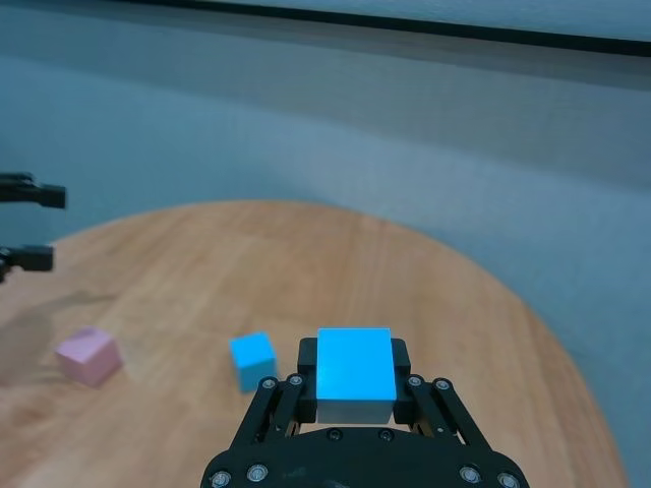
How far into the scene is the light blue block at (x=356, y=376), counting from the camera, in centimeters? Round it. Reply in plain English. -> The light blue block at (x=356, y=376) is at a depth of 14 cm.
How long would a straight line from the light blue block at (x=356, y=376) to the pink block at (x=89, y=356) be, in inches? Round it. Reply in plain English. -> The straight-line distance between the light blue block at (x=356, y=376) and the pink block at (x=89, y=356) is 10 in.
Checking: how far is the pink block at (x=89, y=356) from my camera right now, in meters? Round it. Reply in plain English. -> The range from the camera to the pink block at (x=89, y=356) is 0.30 m.
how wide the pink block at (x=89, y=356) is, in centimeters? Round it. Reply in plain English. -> The pink block at (x=89, y=356) has a width of 5 cm.
